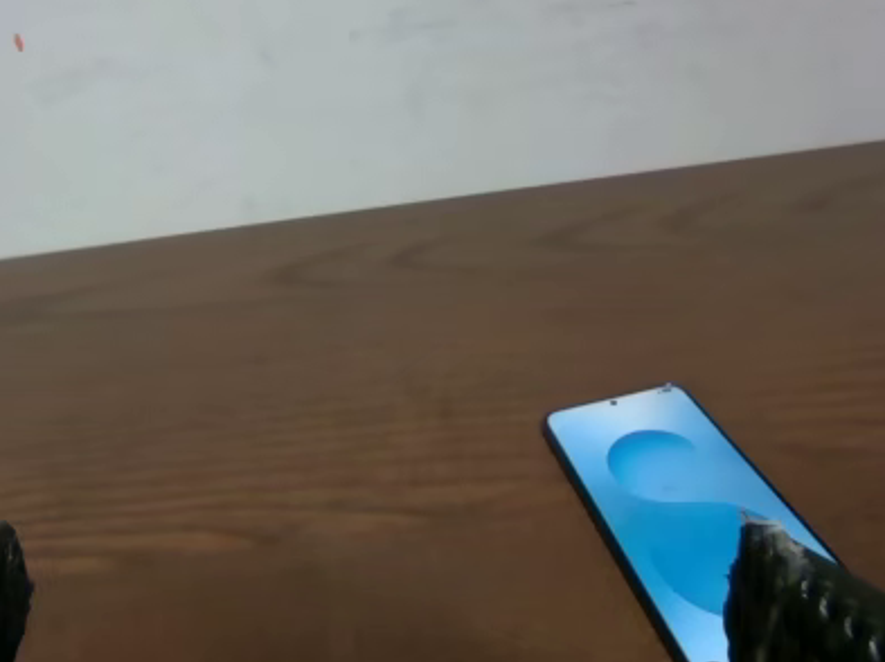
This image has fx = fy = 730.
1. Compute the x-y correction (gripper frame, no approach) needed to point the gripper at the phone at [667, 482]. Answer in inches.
4.7 to the right, 5.1 down
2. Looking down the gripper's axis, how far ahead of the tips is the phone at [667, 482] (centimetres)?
17.8
